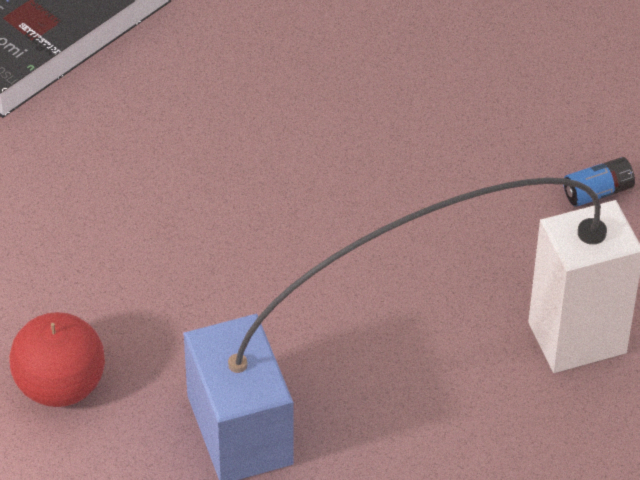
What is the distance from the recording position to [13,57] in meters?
2.009

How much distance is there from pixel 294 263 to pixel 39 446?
0.822ft

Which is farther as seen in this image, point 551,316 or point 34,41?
point 34,41

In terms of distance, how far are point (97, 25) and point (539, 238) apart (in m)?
0.449

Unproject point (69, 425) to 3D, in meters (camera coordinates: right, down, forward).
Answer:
(-0.182, 0.135, 1.814)

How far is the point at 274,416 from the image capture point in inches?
68.43

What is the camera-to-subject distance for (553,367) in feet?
6.039

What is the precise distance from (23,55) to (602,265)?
531 mm

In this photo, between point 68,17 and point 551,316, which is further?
point 68,17

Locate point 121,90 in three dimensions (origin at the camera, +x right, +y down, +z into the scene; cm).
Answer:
(-16.1, -12.1, 202.6)

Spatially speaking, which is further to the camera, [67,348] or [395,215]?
[395,215]

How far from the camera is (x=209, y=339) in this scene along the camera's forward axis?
1765mm

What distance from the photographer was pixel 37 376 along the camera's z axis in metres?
1.782

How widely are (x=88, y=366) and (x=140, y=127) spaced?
0.915ft

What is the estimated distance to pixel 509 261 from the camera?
191.5 cm

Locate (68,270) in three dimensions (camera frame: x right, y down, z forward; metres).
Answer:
(-0.192, 0.023, 1.907)

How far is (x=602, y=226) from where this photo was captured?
1.769 metres

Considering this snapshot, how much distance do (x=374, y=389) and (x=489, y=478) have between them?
0.371 ft

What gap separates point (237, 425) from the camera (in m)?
1.731

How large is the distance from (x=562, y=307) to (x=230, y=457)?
260mm

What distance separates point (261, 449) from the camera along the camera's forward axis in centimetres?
176.3
